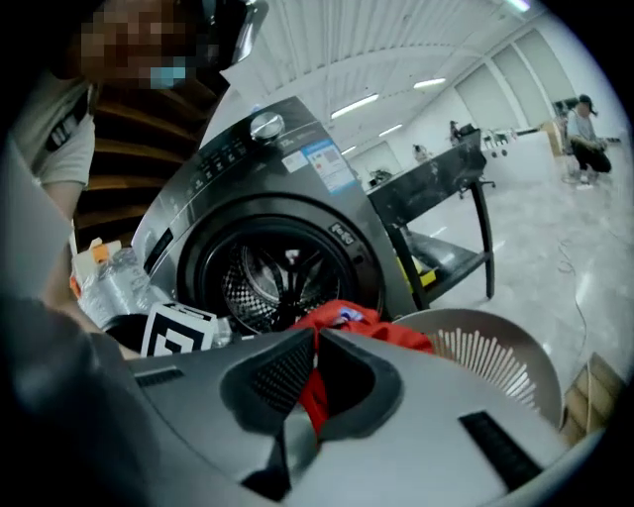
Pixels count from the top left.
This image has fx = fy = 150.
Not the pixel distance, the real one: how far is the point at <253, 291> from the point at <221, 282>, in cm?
37.6
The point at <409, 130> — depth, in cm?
376.3
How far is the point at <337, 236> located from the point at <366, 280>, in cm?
12.1
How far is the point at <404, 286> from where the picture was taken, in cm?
34.2
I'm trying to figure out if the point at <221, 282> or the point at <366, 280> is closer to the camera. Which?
point at <366, 280>
